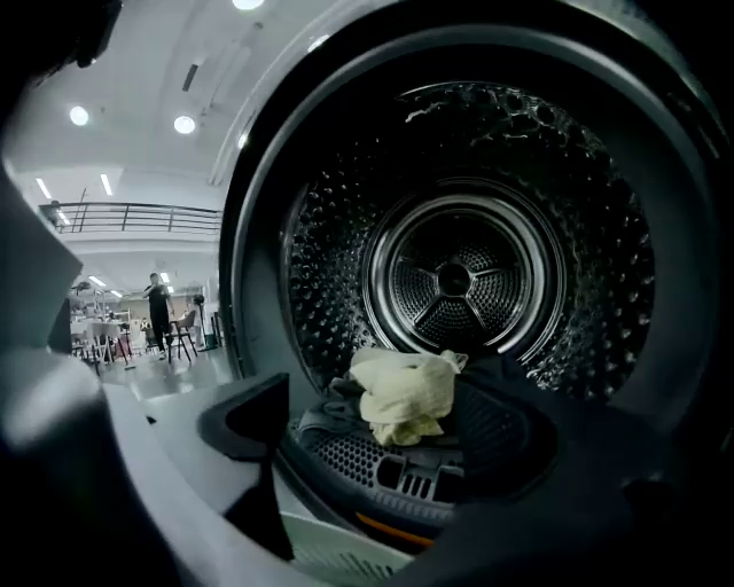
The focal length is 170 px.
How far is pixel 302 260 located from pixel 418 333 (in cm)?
41.2

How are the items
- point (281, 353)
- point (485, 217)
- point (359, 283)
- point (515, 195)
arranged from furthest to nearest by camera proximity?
point (359, 283)
point (485, 217)
point (515, 195)
point (281, 353)

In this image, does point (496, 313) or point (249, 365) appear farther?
point (496, 313)

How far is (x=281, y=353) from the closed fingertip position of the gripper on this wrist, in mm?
157

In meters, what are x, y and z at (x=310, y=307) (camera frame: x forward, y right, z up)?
(0.408, -0.135, -0.042)

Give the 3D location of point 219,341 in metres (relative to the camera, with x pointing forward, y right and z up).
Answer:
(3.071, -3.241, -1.126)

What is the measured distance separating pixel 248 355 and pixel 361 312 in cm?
41.0

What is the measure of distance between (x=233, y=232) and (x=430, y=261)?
48.8cm

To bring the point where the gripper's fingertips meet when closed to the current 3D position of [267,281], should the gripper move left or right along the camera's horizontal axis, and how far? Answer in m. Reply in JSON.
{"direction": "left", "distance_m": 0.127}

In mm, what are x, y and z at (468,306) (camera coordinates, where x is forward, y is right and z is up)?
(448, 293, -46)

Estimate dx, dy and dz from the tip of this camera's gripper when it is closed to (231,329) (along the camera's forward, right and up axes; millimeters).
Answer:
(95, -181, -2)

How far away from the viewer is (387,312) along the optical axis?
1.895 feet

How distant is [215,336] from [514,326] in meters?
4.861

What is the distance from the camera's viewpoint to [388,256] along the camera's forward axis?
22.52 inches

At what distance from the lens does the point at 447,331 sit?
1.593 feet

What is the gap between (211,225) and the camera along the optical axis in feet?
11.611

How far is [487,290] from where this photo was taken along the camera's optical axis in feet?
1.364

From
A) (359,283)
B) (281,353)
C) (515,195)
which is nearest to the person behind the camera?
(281,353)

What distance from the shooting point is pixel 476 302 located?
43.4 cm

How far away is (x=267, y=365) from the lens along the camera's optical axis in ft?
0.631

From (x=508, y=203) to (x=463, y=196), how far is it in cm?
12.2

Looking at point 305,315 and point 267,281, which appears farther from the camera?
point 305,315

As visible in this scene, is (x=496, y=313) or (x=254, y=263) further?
(x=496, y=313)

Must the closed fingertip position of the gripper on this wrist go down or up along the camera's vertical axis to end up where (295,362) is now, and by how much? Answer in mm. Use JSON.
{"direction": "down", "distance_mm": 53}

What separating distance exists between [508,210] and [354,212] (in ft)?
1.358

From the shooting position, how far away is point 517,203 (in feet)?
1.059

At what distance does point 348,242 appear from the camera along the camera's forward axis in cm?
49.9
